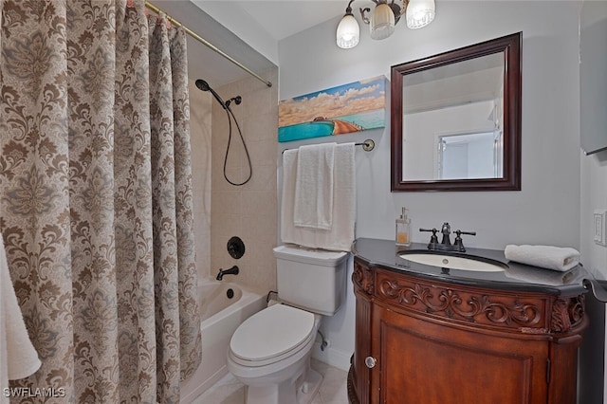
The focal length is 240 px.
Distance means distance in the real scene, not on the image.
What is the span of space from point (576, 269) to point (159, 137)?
1.67 m

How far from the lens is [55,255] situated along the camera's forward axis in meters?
0.66

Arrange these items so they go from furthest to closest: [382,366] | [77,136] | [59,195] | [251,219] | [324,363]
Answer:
[251,219]
[324,363]
[382,366]
[77,136]
[59,195]

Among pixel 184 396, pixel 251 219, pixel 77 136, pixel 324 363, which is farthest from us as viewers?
pixel 251 219

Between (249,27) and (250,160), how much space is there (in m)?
0.94

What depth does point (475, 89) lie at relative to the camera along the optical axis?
1306 millimetres

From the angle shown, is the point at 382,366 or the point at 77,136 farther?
the point at 382,366

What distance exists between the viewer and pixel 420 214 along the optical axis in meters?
1.43

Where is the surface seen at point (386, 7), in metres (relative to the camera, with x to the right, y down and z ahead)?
(0.40, -0.94, 1.17)

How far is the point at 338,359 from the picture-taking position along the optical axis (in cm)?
168

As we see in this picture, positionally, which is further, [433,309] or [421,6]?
[421,6]

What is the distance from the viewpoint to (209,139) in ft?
7.65

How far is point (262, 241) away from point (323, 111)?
1126 millimetres

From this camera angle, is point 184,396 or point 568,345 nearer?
point 568,345

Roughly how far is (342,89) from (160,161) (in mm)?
1223

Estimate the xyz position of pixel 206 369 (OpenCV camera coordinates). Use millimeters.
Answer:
(-587, 1011, 1471)

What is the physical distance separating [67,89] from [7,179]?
33 centimetres

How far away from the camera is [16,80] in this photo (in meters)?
0.69

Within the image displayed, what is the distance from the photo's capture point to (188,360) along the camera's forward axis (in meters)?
1.07

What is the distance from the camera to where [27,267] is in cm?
67

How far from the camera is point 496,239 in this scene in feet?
4.08

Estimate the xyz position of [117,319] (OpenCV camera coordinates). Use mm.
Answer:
(-627, 394, 819)

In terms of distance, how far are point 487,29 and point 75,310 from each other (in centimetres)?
217
